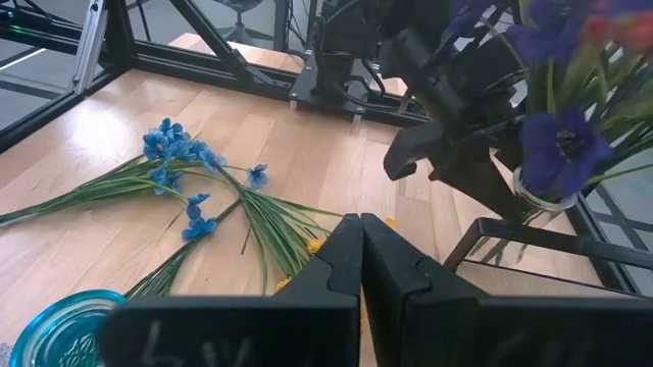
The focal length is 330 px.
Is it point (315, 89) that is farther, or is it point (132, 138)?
point (315, 89)

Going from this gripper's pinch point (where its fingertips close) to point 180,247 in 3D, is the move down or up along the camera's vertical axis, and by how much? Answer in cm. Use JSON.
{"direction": "down", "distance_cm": 4.4}

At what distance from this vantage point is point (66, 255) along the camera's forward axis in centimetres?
30.2

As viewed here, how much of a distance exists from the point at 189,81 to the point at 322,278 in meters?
0.579

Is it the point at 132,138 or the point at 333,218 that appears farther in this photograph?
the point at 132,138

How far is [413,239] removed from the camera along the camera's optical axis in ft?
1.242

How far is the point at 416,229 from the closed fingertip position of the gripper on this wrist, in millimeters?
299

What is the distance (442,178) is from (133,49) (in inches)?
21.54

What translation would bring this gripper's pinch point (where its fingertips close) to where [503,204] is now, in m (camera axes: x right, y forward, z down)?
(0.128, 0.147, -0.003)

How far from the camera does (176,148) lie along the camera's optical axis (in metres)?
0.373

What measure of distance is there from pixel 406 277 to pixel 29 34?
772 millimetres

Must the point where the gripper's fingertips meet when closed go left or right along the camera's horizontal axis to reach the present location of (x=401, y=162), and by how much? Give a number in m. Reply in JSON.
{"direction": "right", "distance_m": 0.052}

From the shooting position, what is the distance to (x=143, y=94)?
511 mm

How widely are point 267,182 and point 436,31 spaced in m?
0.247

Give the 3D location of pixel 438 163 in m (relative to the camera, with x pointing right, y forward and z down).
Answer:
(0.095, 0.279, -0.017)

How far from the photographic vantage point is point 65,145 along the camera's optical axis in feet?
1.334

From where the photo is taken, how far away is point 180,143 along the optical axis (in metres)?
0.379

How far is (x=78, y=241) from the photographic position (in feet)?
1.031

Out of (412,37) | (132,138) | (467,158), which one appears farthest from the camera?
(132,138)

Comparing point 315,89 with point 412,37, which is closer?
point 412,37

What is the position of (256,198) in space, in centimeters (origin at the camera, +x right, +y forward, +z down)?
(-7.5, 36.0, 1.5)

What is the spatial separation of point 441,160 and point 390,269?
0.733 ft

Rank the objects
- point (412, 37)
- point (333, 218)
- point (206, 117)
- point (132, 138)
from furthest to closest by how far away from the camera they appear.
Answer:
point (206, 117) > point (132, 138) > point (333, 218) > point (412, 37)

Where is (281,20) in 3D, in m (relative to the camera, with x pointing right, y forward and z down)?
(-0.246, 1.828, -0.907)

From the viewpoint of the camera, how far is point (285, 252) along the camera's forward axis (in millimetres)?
321

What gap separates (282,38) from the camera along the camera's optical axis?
1.900 meters
